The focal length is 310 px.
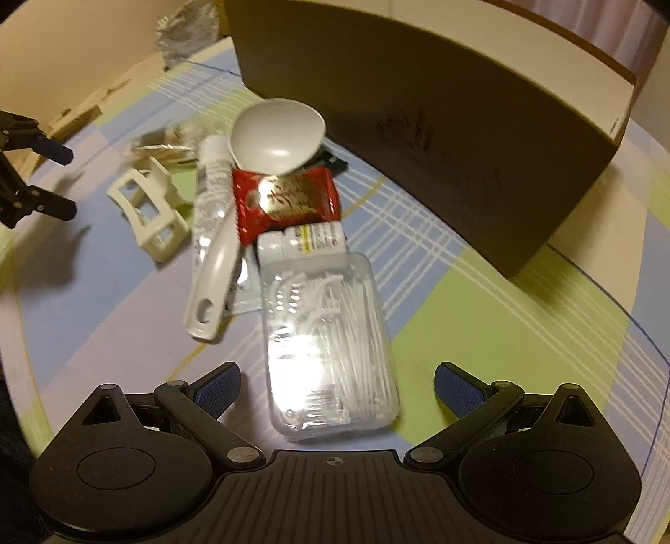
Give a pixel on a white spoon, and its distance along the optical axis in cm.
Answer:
(268,138), 21.6 cm

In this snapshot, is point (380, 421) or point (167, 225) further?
point (167, 225)

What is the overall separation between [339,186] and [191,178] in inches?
4.65

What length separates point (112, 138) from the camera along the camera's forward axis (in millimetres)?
266

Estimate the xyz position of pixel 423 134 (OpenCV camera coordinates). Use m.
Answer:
(0.050, -0.088, 0.157)

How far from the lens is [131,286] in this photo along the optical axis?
0.178m

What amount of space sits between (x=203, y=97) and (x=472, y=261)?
0.322 m

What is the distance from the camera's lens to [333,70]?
6.73 inches

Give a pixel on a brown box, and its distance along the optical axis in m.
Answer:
(440, 117), 0.138 m

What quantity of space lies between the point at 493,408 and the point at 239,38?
333 mm

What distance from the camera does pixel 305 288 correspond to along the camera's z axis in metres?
0.148

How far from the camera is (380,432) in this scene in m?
0.141

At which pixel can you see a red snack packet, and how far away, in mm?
[284,201], 168 mm

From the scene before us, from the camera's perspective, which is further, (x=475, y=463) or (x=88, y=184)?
(x=88, y=184)

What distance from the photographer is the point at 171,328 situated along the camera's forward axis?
0.164m

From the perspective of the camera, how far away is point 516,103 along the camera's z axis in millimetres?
98

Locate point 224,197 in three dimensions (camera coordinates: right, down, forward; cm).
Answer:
(-6.8, -5.9, 18.4)

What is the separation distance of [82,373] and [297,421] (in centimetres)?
15.0

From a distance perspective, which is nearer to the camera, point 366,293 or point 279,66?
point 366,293

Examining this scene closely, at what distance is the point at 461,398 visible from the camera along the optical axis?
10.4 cm

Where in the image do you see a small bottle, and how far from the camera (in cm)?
(305, 240), 16.1 cm

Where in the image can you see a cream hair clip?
[149, 211]

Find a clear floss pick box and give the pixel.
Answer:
(327, 342)
